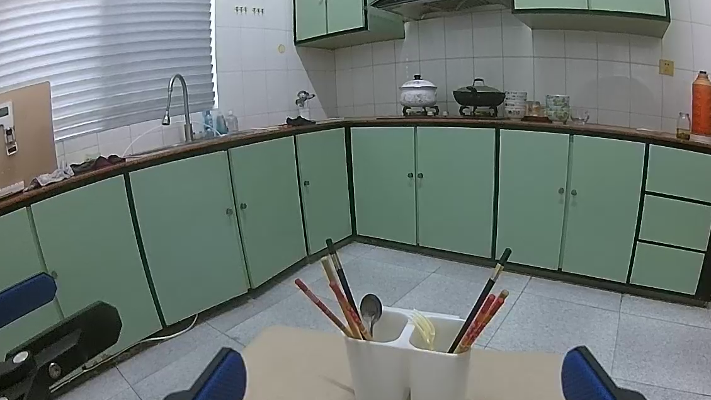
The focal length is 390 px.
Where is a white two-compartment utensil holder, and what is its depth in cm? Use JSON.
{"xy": [394, 366], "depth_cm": 43.8}
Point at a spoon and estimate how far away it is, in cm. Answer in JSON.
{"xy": [369, 303], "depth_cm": 48.4}
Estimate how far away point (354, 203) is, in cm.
242.8
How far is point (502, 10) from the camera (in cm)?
201.3
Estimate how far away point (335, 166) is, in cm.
225.0
